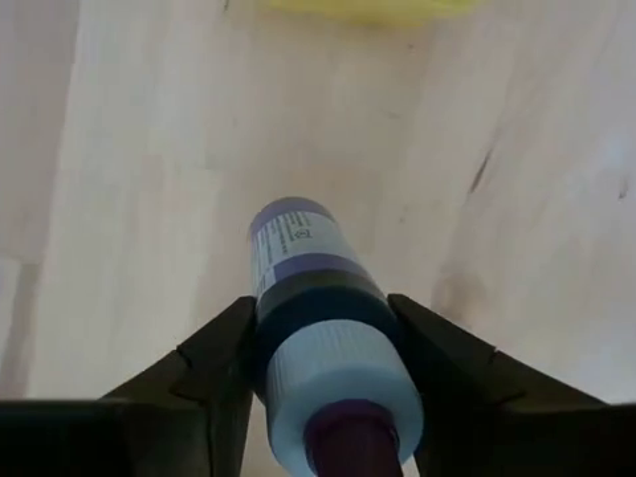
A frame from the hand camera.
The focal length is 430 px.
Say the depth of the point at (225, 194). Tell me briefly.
24.1 cm from the camera.
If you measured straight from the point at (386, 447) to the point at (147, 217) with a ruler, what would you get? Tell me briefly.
20.4 cm or so.
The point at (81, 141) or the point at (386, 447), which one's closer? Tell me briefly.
The point at (386, 447) is nearer the lens.
